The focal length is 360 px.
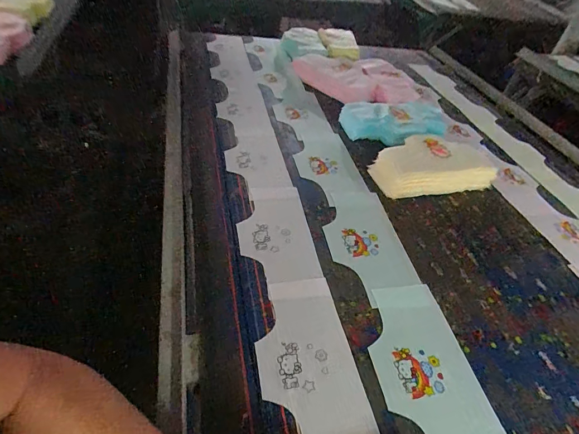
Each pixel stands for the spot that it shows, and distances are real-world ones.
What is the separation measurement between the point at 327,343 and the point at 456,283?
12.32 inches

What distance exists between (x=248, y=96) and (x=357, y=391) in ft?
2.98

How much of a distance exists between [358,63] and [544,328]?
101.0 centimetres

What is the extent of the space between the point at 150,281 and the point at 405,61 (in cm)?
132.7

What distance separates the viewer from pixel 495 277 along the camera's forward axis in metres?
0.75

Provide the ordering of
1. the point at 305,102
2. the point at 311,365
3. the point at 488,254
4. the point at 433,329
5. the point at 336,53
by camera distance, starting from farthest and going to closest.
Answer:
the point at 336,53 > the point at 305,102 > the point at 488,254 > the point at 433,329 > the point at 311,365

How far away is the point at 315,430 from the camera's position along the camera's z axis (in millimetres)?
502

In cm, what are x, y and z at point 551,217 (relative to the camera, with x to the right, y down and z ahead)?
(66.9, 0.2, 91.8)

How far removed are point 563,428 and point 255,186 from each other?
70.2 centimetres

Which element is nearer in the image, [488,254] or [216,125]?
[488,254]

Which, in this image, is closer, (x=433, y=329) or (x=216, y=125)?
(x=433, y=329)

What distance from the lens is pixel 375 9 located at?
214.1 cm

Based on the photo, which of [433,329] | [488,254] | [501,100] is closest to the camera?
[433,329]

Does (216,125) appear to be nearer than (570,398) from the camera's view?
No

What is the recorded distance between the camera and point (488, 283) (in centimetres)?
73.6

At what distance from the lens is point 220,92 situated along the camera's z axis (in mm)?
1155

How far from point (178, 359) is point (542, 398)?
0.58 m

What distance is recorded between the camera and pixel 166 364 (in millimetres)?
557

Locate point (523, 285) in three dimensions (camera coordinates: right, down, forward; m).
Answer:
(0.486, 0.142, 0.748)

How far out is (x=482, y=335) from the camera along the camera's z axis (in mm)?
643

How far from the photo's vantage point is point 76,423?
36.9cm

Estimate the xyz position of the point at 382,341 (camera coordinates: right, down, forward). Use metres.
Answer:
(0.157, 0.210, 0.608)

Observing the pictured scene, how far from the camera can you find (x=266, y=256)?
70.8 centimetres
